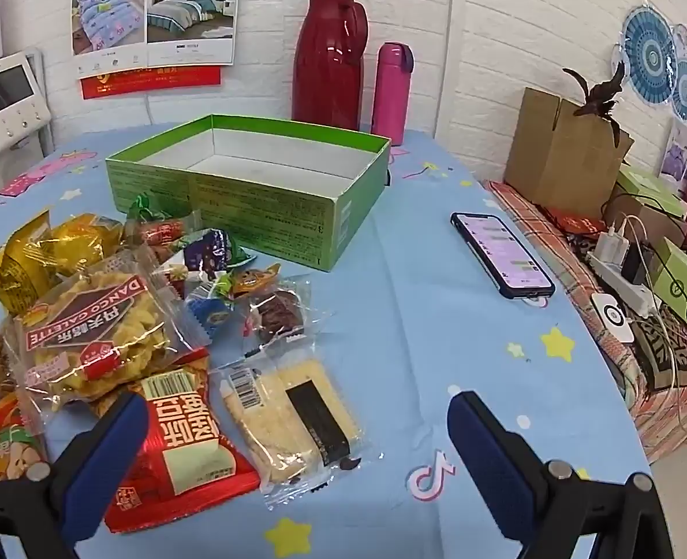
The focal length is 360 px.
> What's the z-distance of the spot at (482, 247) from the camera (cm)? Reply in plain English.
The z-distance from the camera to the spot at (482, 247) is 36.0cm.
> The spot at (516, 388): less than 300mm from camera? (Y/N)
Y
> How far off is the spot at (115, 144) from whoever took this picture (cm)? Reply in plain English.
From the viewpoint of this photo, the spot at (115, 144) is 58.0cm away.
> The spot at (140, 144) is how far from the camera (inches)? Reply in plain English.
From the viewpoint of this photo, the spot at (140, 144) is 14.4in away.
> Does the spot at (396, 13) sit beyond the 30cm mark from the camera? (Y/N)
Y
